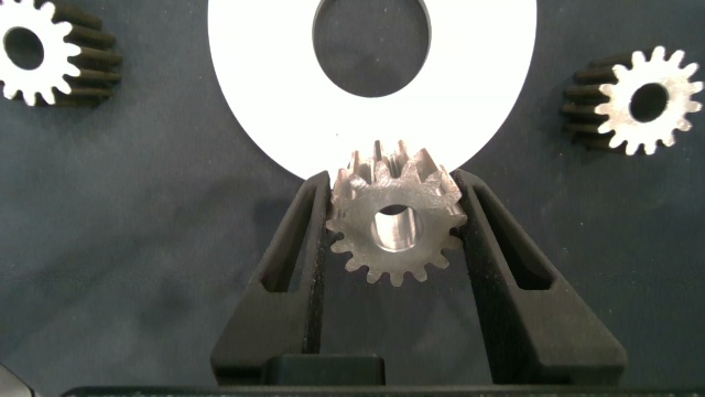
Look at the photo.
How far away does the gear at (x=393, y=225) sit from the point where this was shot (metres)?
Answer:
0.117
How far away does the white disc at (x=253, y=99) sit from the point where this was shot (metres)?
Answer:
0.156
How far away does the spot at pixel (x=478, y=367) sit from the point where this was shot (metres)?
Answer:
0.201
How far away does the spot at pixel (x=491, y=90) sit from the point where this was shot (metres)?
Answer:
0.156
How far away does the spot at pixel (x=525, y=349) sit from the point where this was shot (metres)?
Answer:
0.067
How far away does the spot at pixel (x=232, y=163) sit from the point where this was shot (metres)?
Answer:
0.172
